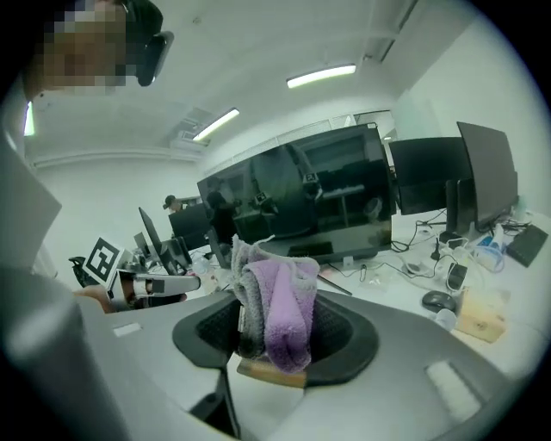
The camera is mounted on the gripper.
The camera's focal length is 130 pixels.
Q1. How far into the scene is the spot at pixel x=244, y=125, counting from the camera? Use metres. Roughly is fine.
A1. The camera is 2.8 metres from the spot at pixel x=244, y=125.

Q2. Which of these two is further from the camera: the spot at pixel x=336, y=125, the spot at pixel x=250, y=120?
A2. It would be the spot at pixel x=250, y=120.

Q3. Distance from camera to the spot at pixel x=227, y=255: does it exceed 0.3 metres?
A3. Yes

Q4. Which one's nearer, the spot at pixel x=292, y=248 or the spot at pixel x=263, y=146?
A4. The spot at pixel x=292, y=248 is the nearer one.

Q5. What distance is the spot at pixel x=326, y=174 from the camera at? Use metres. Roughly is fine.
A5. Close to 0.3 metres.

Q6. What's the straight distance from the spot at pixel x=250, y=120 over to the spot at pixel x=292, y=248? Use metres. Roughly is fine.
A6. Around 3.5 metres, point to point.

